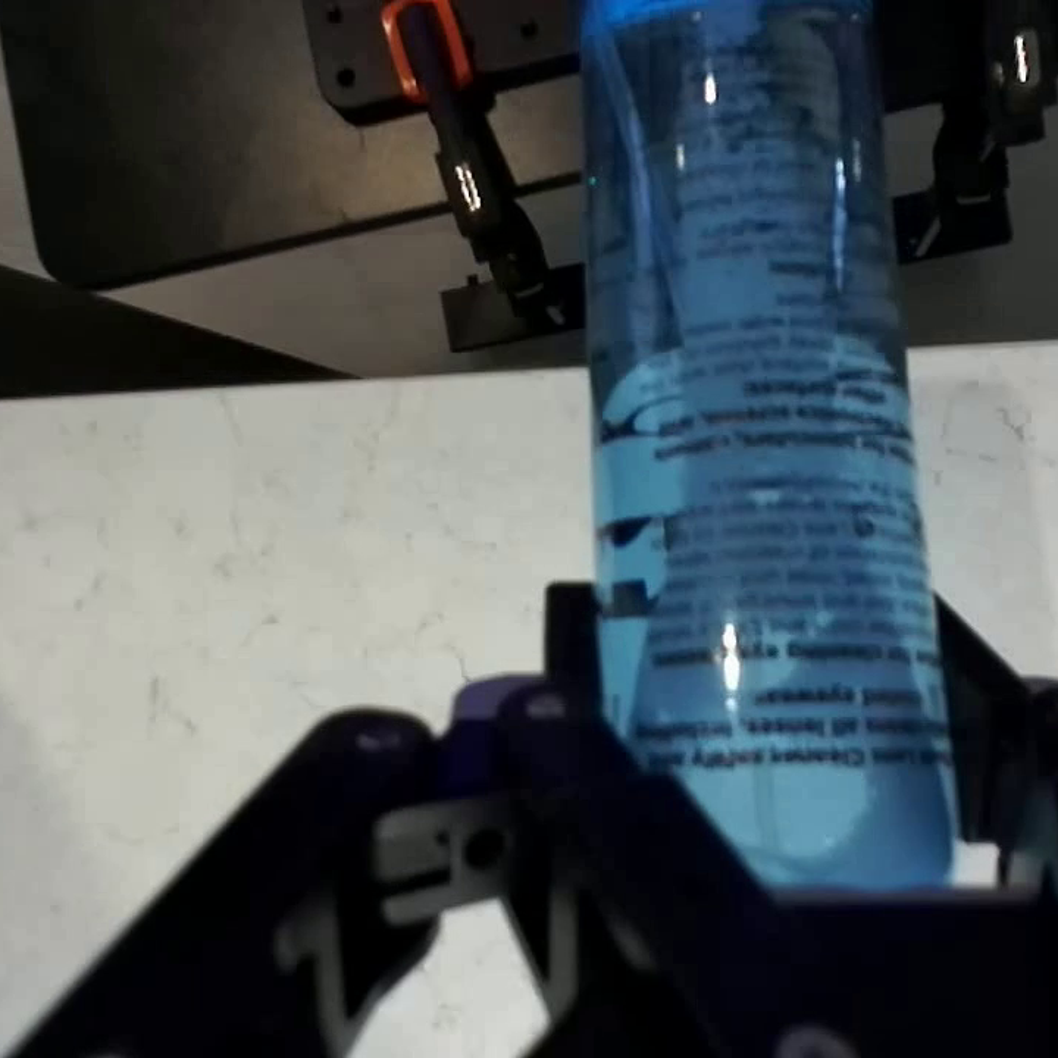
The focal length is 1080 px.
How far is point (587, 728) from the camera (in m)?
0.120
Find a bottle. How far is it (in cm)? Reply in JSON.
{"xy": [763, 578], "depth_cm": 13.3}
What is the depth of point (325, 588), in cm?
34.9
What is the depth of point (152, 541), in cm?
35.6
